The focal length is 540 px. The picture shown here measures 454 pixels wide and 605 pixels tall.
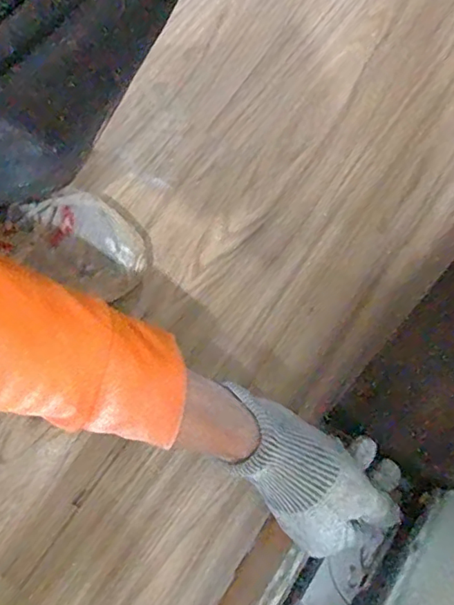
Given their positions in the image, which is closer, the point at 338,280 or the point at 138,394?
the point at 138,394

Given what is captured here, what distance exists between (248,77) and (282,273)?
26.2 centimetres

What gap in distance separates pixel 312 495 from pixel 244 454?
5.7 cm

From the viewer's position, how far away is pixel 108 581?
1.409 feet

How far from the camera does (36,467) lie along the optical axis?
1.500 ft

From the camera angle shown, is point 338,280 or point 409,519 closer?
point 409,519

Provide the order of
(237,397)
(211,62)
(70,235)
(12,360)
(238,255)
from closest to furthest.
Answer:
(12,360), (237,397), (70,235), (238,255), (211,62)

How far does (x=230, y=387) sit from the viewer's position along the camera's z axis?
382mm

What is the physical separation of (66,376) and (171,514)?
0.186m

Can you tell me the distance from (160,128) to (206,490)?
387 mm

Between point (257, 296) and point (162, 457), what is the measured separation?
0.172 m

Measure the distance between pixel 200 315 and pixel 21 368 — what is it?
0.219 m

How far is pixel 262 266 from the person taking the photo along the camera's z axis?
0.535 meters

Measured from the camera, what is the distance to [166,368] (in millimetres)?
352

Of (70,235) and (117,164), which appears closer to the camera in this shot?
(70,235)

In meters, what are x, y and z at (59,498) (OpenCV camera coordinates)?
(-0.141, 0.165, 0.450)

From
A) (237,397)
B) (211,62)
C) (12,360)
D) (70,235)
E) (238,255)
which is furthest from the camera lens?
(211,62)

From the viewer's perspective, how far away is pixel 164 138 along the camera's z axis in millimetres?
600

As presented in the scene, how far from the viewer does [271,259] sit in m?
0.538

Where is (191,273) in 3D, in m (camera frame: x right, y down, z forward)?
(-0.035, -0.028, 0.531)

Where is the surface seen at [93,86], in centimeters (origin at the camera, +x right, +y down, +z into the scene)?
(-9.2, -14.9, 37.5)

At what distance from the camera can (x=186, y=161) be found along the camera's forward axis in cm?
58.9

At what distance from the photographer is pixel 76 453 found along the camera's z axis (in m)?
0.461
